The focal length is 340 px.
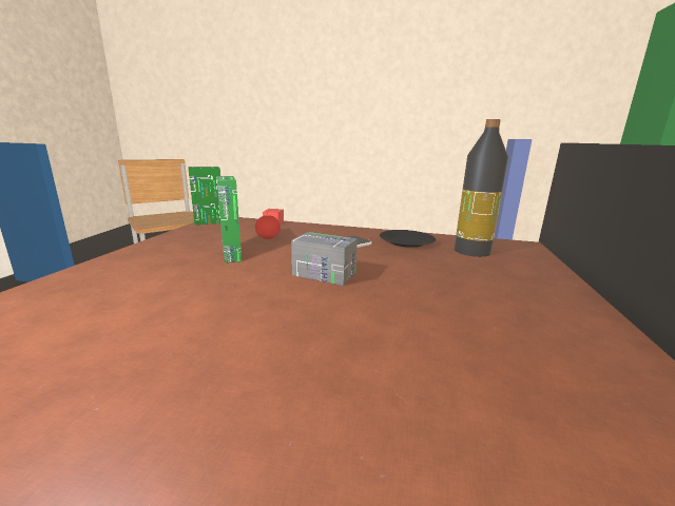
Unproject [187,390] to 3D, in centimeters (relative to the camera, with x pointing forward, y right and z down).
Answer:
(37.1, -16.3, 15.0)

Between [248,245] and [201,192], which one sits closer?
[248,245]

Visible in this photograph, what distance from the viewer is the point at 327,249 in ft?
2.079

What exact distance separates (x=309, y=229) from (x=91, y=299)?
0.584m

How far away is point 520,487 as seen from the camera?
0.908ft

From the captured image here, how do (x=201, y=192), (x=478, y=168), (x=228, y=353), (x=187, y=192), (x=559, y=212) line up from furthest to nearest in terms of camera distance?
(x=187, y=192) → (x=201, y=192) → (x=559, y=212) → (x=478, y=168) → (x=228, y=353)

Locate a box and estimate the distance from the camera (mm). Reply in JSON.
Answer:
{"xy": [324, 257], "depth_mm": 642}

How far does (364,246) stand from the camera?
0.879m

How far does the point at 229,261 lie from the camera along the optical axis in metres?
0.742

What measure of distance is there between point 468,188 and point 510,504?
65.6 centimetres

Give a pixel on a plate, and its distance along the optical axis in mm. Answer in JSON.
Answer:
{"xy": [407, 237], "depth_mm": 953}

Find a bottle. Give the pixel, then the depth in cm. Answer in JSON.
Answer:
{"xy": [482, 193], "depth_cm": 77.7}

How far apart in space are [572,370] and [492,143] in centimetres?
51.2

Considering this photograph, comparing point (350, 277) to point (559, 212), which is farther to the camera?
point (559, 212)

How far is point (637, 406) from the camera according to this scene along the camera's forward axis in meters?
0.366

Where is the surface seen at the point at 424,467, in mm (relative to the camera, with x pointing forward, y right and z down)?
(292, 74, 183)

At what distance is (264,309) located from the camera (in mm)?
548

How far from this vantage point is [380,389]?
381mm

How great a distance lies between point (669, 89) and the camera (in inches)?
54.66

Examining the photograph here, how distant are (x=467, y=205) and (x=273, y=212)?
0.557 metres
